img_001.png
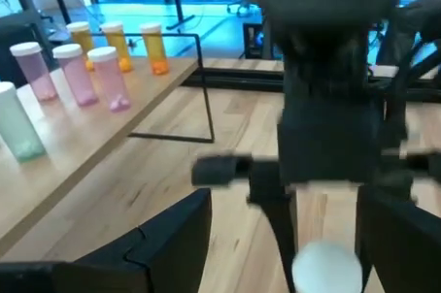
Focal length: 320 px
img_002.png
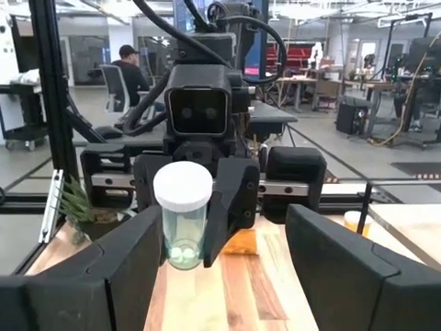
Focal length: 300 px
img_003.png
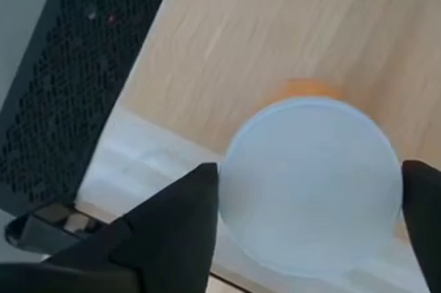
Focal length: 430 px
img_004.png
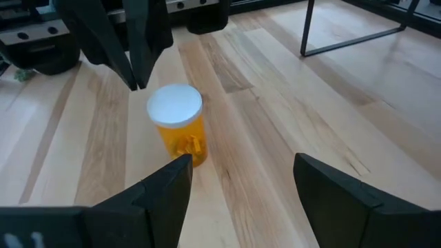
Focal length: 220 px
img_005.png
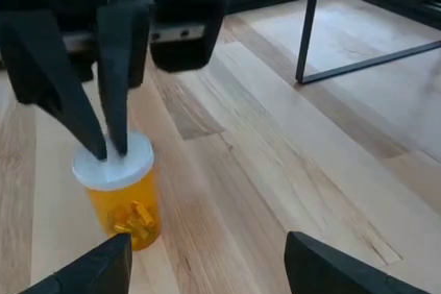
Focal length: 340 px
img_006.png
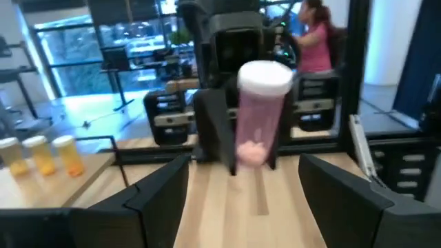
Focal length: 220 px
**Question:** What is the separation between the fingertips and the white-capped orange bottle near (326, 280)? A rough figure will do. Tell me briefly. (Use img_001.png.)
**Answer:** Around 0.12m, I'd say.

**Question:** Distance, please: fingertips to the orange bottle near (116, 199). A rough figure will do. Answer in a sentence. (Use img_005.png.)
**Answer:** I'd put it at 0.09m.

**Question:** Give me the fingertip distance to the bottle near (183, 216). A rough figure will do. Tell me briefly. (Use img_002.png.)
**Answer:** My estimate: 0.03m.

